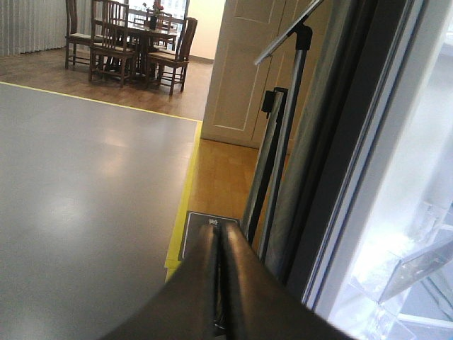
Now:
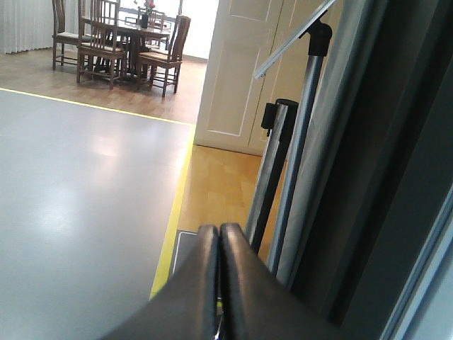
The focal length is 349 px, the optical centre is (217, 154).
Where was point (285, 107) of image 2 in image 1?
[281, 94]
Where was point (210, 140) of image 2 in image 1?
[216, 134]
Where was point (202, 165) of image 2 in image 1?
[208, 156]
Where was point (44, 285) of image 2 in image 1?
[72, 252]
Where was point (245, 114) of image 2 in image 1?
[249, 110]
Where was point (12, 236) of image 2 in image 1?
[41, 213]
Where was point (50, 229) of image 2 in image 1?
[74, 207]
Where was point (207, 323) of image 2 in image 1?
on the gripper
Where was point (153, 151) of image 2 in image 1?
[162, 143]
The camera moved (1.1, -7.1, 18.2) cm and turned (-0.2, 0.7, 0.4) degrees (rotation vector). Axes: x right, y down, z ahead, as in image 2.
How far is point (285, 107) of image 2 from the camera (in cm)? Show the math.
In image 1: (281, 94)
Lens distortion: small
Corrected for the turn = (281, 94) rotated by (0.2, -0.7, -0.4) degrees = (276, 92)
Disparity in y = 92 - 107 = -15 px
Pixels from centre = 92 - 154 = -62 px
Depth = (focal length * move down - pixels from centre * move ahead) / disparity = (349 * (-7.1) - (-62) * 18.2) / (-15) = (-2477.9 - (-1128.4)) / (-15) = -1349.5 / (-15) = 90.0 cm
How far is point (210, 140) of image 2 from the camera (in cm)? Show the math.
In image 1: (216, 134)
Lens distortion: small
Corrected for the turn = (216, 134) rotated by (0.2, -0.7, -0.4) degrees = (212, 133)
Disparity in y = 133 - 140 = -7 px, too small to triangulate
Depth by eye ~ 296.7 cm
